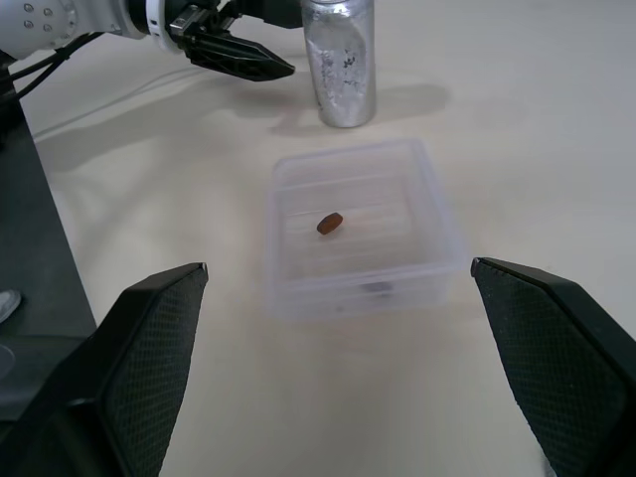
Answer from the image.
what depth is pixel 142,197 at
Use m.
0.343 m.
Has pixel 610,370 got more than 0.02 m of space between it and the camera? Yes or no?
Yes.
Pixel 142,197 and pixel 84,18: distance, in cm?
15.2 cm.
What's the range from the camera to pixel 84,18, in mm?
321 mm.
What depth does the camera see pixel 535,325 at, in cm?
7.6 cm.
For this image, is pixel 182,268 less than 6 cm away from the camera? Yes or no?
No.
